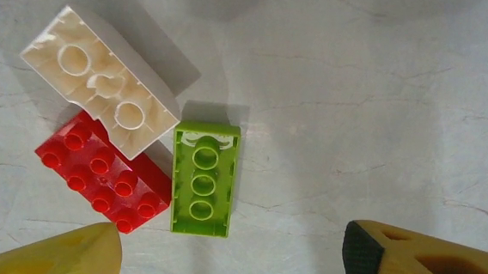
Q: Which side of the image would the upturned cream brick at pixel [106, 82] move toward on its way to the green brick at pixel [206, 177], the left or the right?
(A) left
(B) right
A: (B) right
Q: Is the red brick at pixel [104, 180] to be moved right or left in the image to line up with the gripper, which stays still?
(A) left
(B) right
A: (B) right
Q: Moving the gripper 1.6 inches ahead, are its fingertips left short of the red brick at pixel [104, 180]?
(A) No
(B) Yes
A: (B) Yes
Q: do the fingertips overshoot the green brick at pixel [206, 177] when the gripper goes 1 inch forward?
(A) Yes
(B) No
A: (B) No
